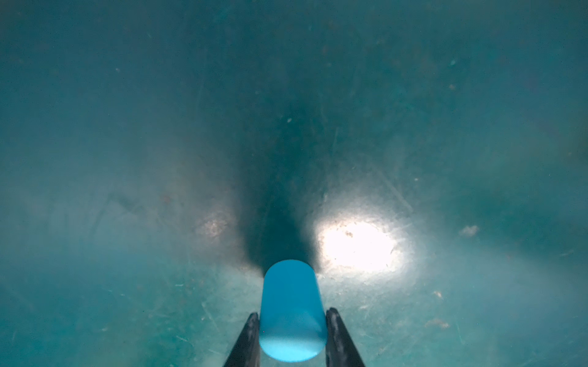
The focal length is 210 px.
depth from camera for the spot at column 405, row 206
Options: 17.1 in | 8.1 in | 3.9 in | 1.8 in
Answer: 3.9 in
Can you tell how far the spot at column 308, row 195 is from the camera?
Options: 1.9 in | 3.8 in | 7.5 in
Answer: 3.8 in
Find the distance between the spot at column 151, row 155 and the camera.
Options: 2.0 in | 0.7 in | 1.1 in | 3.5 in
Answer: 3.5 in
Measure the straight-line distance from the spot at column 308, row 195 to the spot at column 355, row 306.
Options: 2.8 in | 2.0 in
Answer: 2.8 in
Estimate the distance between the camera and the spot at column 214, row 114.
Options: 15.3 in | 7.1 in | 32.9 in | 3.3 in
Answer: 3.3 in
Seen from the camera, which is farther off, the spot at column 431, row 256 or the spot at column 372, row 143?
Options: the spot at column 431, row 256 | the spot at column 372, row 143
Answer: the spot at column 431, row 256
Find the depth of the spot at column 355, row 306.
Options: 8.7 in | 4.8 in
Answer: 4.8 in
How far would I have to move to get from the spot at column 405, row 206 to the spot at column 214, row 114 in a straight line?
Options: 1.9 in | 0.5 in | 1.0 in | 3.7 in
Answer: 3.7 in
